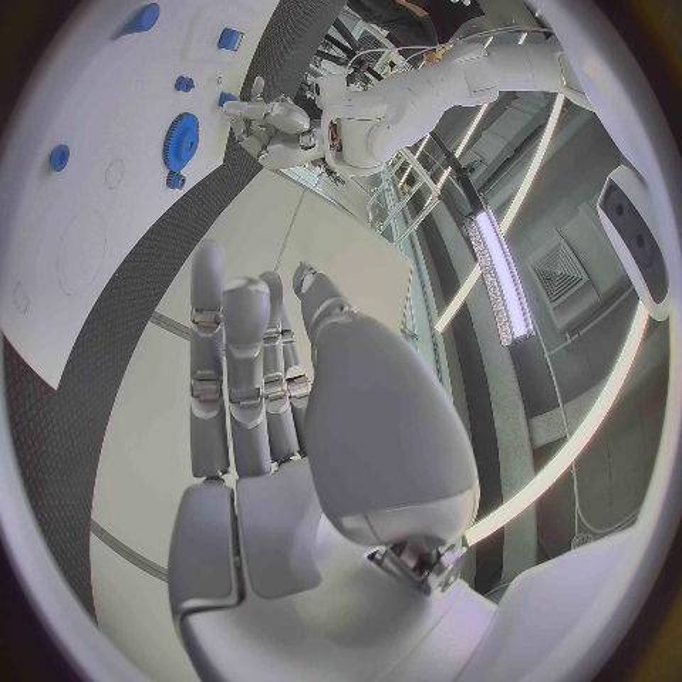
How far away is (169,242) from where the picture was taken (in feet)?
0.760

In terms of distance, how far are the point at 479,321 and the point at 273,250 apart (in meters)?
2.169

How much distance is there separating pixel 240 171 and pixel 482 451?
2.458 m

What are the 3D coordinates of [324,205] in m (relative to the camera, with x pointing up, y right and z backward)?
(0.746, -0.064, -1.193)

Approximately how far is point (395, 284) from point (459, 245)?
1784 millimetres

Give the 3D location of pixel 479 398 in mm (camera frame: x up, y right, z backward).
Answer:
(-497, 1570, -1691)

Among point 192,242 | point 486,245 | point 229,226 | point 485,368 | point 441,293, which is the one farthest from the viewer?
point 441,293

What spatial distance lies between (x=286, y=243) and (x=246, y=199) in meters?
0.393

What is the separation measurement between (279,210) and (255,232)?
0.202 meters

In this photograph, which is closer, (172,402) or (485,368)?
(172,402)

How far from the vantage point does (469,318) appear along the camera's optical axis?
197.8cm

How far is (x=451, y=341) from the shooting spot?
2091 mm

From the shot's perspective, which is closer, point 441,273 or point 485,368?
point 485,368

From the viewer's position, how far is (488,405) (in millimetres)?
1578

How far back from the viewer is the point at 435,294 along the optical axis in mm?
2380

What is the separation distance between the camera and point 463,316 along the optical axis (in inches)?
81.36

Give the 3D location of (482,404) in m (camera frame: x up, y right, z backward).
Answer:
(-0.538, 1.578, -1.645)

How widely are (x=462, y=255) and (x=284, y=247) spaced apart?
2.364m

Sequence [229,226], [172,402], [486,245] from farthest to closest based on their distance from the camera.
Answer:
[229,226] → [172,402] → [486,245]

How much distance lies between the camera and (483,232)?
0.479m

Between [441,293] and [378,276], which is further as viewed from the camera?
[441,293]

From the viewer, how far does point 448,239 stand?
2.474m

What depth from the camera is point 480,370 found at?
1739 millimetres
